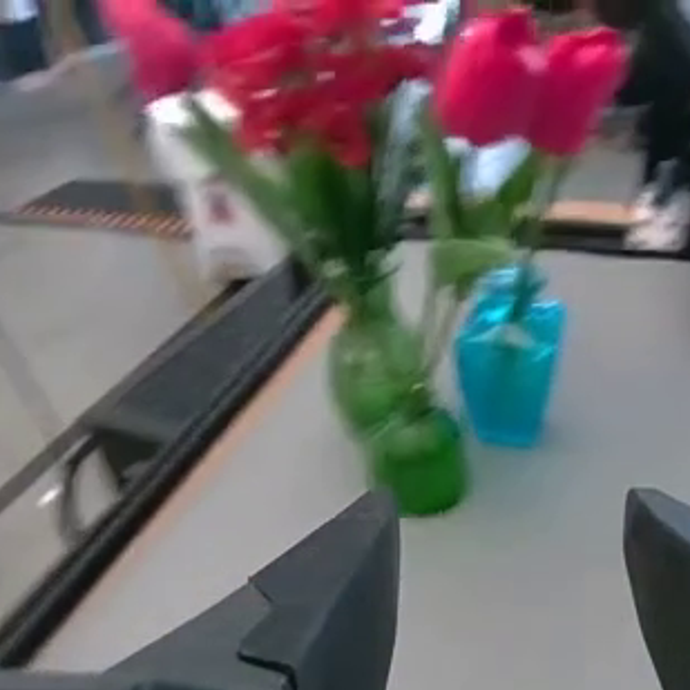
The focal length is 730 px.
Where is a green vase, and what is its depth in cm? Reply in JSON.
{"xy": [414, 445], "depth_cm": 46.5}
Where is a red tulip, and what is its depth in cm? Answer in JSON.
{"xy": [490, 81], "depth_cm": 25.1}
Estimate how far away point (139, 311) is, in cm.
272.9
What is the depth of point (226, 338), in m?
1.23
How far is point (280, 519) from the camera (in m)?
0.49
